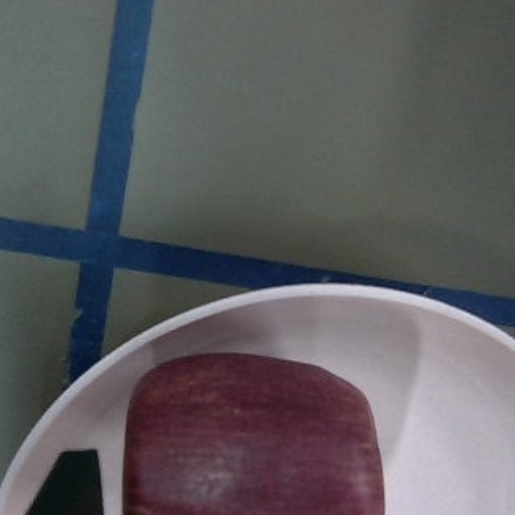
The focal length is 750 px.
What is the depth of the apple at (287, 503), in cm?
17.0
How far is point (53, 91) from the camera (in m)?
0.204
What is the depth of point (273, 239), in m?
0.222
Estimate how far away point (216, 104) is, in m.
0.209
